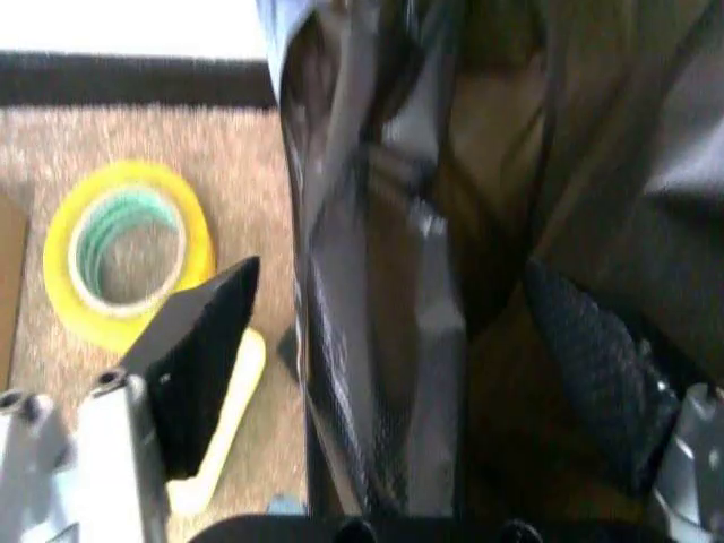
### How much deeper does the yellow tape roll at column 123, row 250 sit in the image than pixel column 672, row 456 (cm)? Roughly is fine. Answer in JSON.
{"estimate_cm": 25}

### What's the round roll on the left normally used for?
It looks like a roll of tape, which is normally used for sticking or sealing things.

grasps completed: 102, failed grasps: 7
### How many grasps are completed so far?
102 grasps have been completed.

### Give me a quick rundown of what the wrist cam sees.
A large, shiny black plastic sheet or bag fills the middle and right of the view, between the two dark gripper fingers. On the left, a yellow ring-shaped roll and a pale yellow elongated object sit on a speckled brownish surface. A dark strip and a bright white area run along the top left.

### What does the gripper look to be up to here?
Handling black plastic, possibly a bag

